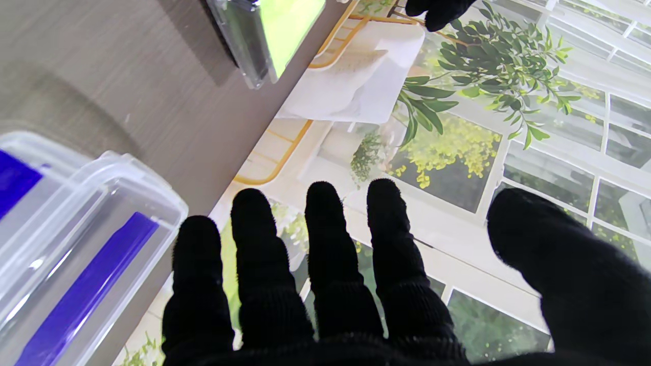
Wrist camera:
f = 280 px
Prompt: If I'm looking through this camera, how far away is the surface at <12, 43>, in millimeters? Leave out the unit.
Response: 144

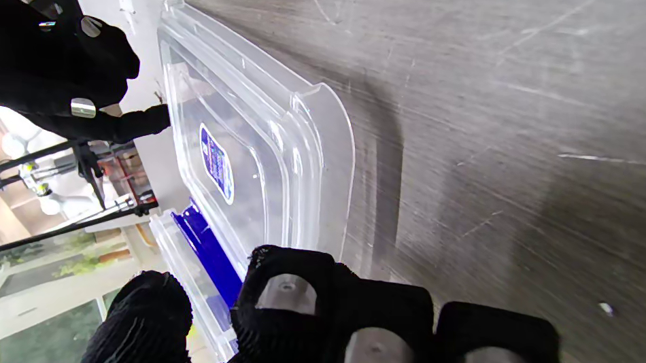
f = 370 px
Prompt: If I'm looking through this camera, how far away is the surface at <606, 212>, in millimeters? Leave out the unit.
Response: 81

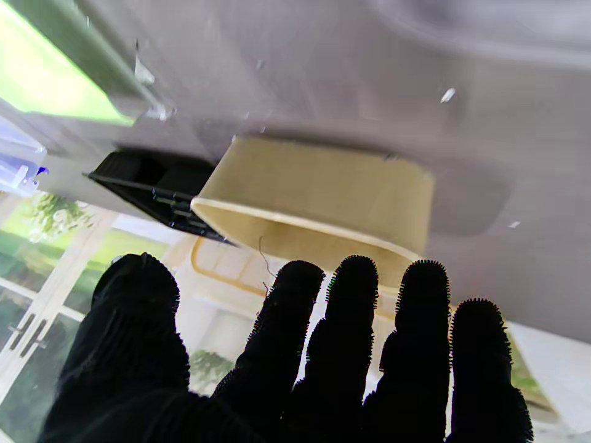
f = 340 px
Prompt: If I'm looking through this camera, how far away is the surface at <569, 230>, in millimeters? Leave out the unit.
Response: 205

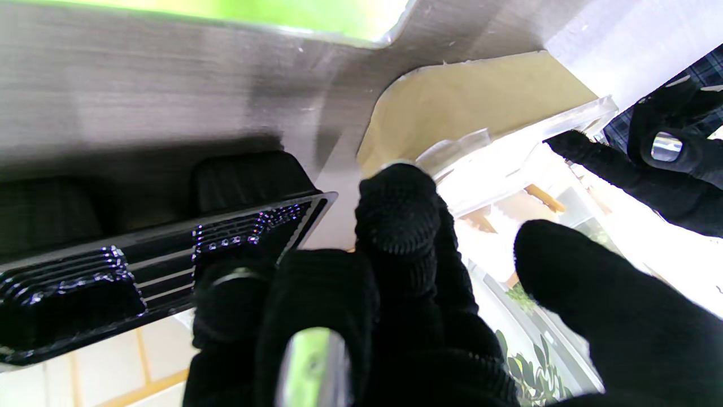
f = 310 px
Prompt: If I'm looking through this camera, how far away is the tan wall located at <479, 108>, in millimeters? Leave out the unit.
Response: 155

